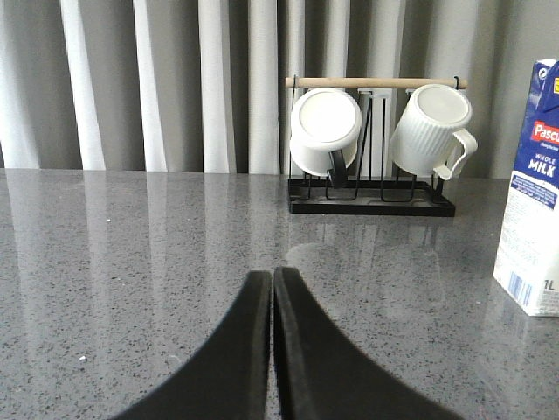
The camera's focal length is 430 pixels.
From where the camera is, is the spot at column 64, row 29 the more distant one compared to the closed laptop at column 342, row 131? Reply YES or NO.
I can't tell, because I don't see any closed laptop.

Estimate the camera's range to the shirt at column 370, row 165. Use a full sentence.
This photo doesn't show any shirt.

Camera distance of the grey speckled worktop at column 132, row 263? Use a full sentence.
The z-distance from the camera to the grey speckled worktop at column 132, row 263 is 0.429 metres.

